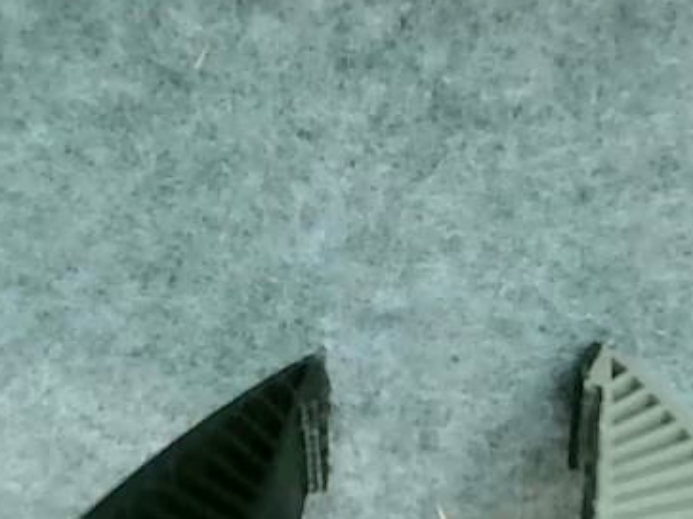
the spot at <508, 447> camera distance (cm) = 15
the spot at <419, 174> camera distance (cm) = 14
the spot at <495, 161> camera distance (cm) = 14
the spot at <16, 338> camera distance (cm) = 15
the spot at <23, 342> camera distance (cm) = 15
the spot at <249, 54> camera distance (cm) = 14
